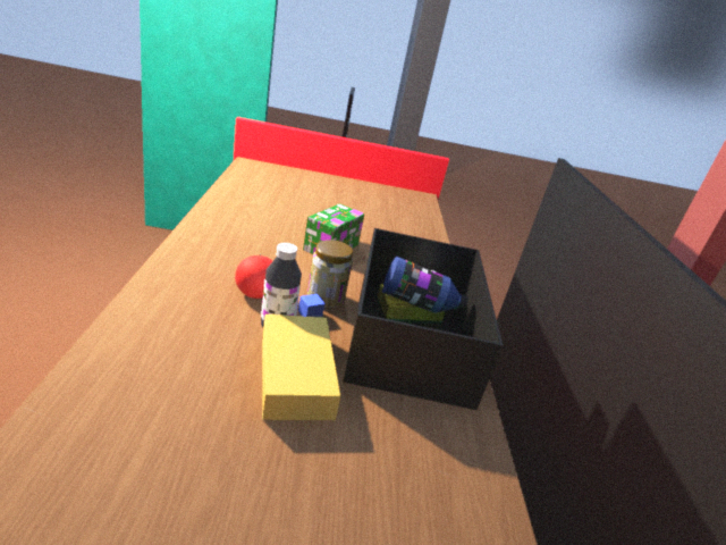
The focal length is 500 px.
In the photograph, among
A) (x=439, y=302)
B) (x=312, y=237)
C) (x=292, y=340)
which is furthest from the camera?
(x=312, y=237)

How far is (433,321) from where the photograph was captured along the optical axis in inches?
35.62

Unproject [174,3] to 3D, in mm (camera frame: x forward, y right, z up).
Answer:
(1974, -741, 1052)

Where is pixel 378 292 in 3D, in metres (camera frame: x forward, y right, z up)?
(0.969, 0.029, -0.038)

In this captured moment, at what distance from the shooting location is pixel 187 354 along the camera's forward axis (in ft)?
2.37

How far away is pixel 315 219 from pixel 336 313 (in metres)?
0.23

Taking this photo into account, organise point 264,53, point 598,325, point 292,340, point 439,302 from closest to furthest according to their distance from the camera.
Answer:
point 292,340, point 439,302, point 598,325, point 264,53

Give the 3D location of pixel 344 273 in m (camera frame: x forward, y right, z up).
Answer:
(0.861, -0.032, -0.001)

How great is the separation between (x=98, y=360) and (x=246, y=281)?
0.822ft

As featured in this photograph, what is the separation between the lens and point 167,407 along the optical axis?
2.077 feet

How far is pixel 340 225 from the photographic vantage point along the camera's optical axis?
102.4 cm

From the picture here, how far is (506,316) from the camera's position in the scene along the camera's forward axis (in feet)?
5.57

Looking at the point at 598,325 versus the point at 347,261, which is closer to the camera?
the point at 347,261

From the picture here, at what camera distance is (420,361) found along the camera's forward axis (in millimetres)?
703

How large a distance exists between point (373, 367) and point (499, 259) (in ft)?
7.54

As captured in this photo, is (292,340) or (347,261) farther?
(347,261)

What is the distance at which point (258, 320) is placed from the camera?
2.703 ft

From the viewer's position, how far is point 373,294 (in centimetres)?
95.8

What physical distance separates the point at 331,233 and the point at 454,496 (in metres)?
0.57

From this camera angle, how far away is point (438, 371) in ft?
2.32

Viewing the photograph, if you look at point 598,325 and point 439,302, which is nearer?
point 439,302

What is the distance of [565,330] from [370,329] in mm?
776

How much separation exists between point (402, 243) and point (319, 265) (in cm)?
17.9
